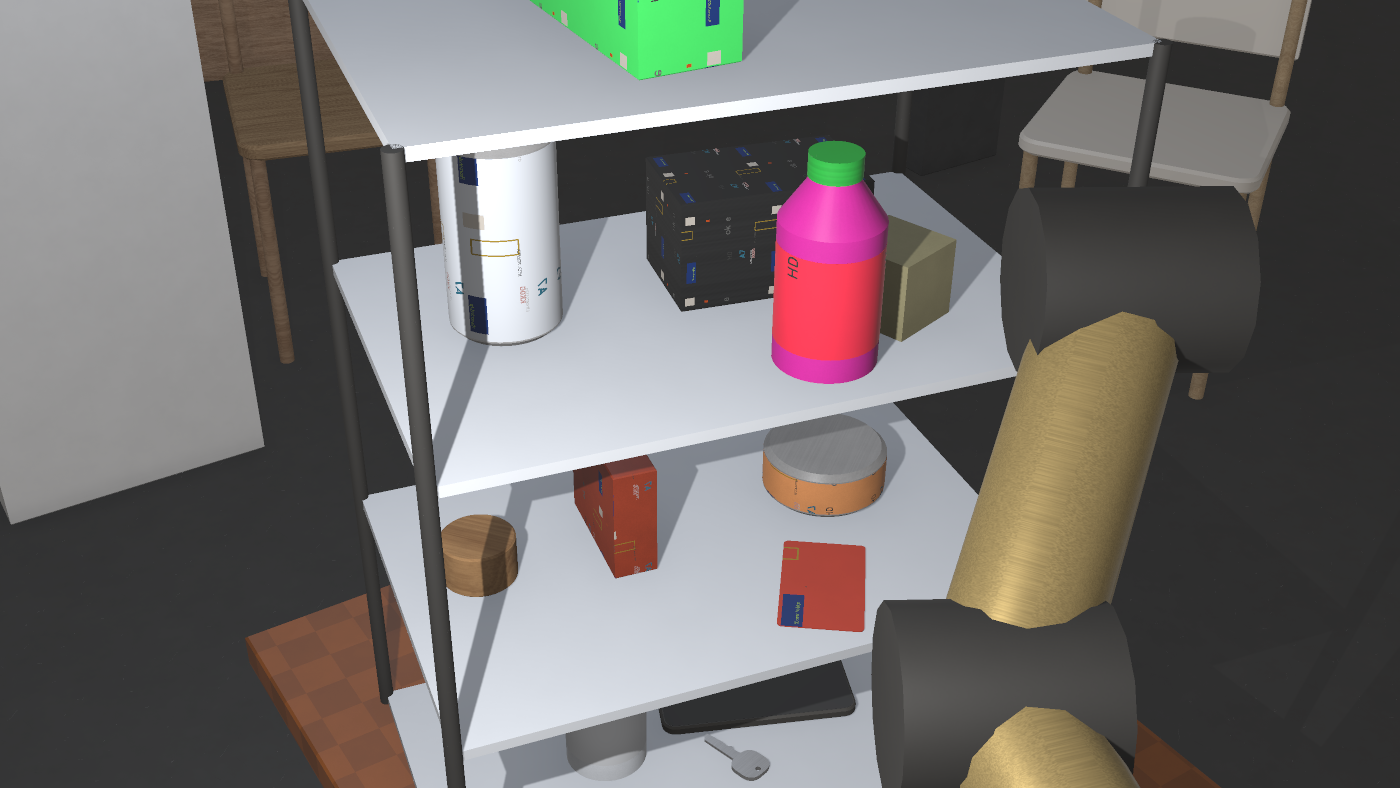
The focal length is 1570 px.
depth from camera for the key near (741, 760)
[millimeters] Leave out the unit.
1113

The box near (621, 512) — depth? [millimeters] Leave out the unit.
976

Hey, which is nearer the camera, the card near (822, 586) or the can near (502, 243)?
can

